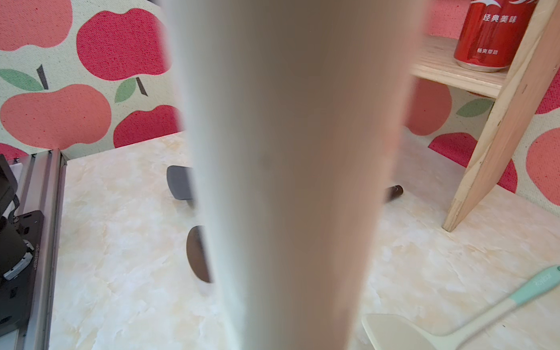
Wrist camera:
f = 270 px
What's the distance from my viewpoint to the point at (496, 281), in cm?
35.5 cm
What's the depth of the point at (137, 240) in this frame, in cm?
41.2 cm
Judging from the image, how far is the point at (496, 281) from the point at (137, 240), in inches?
20.0 in
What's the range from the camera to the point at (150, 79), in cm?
62.4 cm
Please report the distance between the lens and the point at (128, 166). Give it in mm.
557 mm
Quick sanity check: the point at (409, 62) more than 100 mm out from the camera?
no
